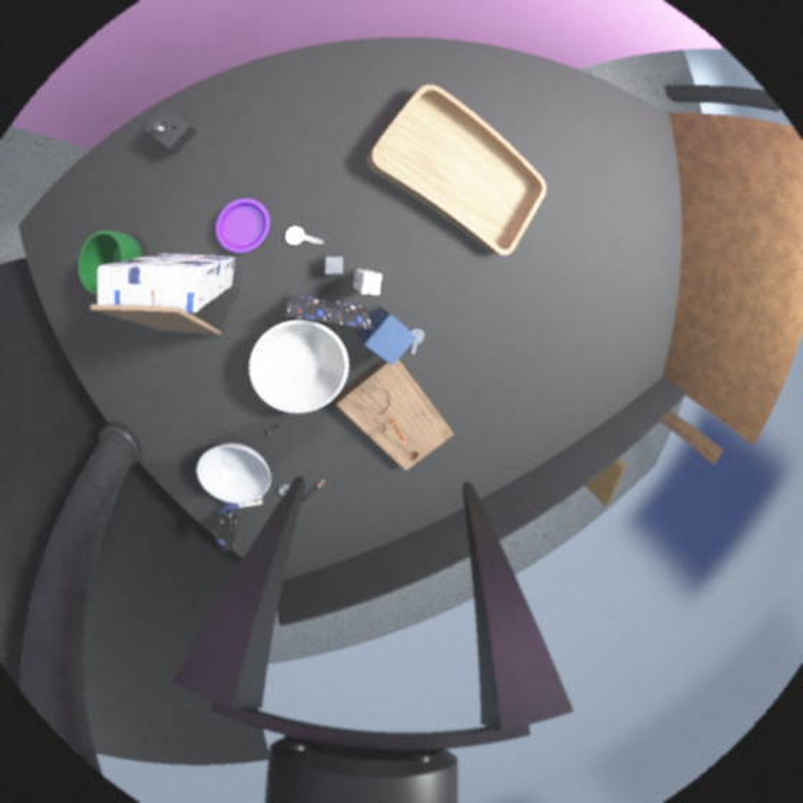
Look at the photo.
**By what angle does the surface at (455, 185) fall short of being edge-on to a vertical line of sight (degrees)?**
90

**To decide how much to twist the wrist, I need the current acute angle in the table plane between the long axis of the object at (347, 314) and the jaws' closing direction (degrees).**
16

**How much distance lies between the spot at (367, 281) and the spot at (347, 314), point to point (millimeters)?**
58

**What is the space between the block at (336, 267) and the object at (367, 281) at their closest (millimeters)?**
21

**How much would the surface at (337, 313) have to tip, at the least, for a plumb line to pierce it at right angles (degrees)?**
72

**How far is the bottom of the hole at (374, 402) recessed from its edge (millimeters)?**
3

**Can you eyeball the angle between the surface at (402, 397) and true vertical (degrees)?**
90

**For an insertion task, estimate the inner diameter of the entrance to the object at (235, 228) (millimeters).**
62

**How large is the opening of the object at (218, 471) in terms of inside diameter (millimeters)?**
125

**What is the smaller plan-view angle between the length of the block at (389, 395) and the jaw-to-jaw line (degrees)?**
56

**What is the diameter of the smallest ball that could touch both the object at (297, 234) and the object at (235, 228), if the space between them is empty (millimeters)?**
26

